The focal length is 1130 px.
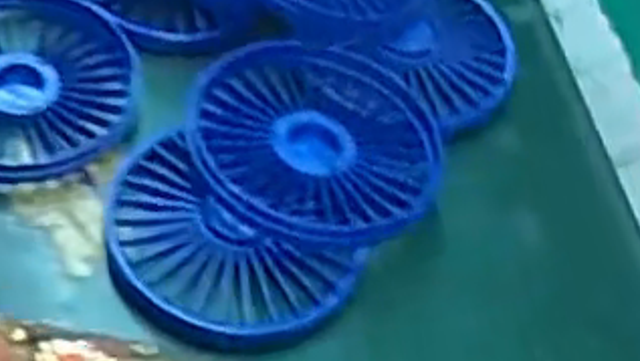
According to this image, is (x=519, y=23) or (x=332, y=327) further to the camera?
(x=519, y=23)

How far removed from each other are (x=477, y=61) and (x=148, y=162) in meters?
0.137

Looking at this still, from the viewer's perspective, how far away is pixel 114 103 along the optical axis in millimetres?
407

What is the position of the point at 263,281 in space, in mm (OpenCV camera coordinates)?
(-19, 33, 375)

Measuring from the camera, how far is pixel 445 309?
0.395 m

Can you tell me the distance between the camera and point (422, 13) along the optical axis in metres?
0.454

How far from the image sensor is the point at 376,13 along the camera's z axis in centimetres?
42.7

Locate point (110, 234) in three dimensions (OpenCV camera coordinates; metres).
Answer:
(-0.070, 0.018, 0.372)

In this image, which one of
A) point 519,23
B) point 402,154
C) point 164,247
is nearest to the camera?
point 164,247

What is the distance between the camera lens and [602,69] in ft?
1.573

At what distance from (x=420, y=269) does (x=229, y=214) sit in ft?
0.238

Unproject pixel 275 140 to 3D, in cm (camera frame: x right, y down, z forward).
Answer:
(-1.5, -1.4, 39.2)

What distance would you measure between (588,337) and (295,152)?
0.117 metres

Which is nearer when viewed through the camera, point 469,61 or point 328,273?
point 328,273

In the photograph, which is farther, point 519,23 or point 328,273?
point 519,23

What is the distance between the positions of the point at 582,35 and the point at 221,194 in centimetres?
19.0

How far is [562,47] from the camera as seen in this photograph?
48.4 cm

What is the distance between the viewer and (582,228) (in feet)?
1.370

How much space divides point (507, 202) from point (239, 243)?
10.6cm

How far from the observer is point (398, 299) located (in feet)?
1.288

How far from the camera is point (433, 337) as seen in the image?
1.273 feet

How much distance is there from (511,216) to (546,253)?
0.017 metres

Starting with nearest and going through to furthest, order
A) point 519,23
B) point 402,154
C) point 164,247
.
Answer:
point 164,247
point 402,154
point 519,23
